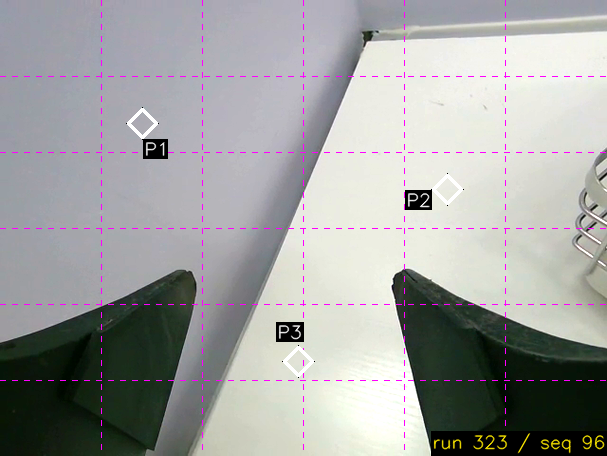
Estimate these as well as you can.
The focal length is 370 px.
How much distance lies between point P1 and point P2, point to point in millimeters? I'd say 295 mm.
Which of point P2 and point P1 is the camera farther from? That's point P2.
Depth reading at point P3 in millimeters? Its depth is about 341 mm.
